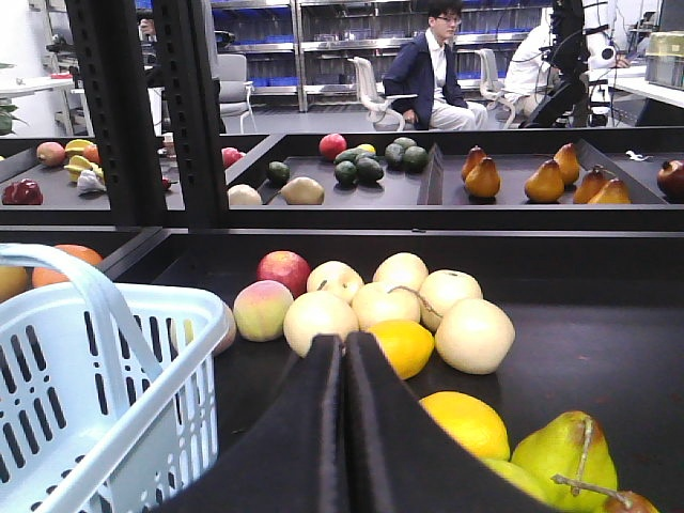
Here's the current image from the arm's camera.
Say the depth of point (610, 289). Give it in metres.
About 0.763 m
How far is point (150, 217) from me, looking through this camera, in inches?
About 36.7 in
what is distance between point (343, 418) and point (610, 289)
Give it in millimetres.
About 763 mm
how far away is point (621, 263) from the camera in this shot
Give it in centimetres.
About 77.8 cm
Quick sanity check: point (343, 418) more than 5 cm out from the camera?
Yes
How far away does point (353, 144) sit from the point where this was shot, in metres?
About 1.579 m
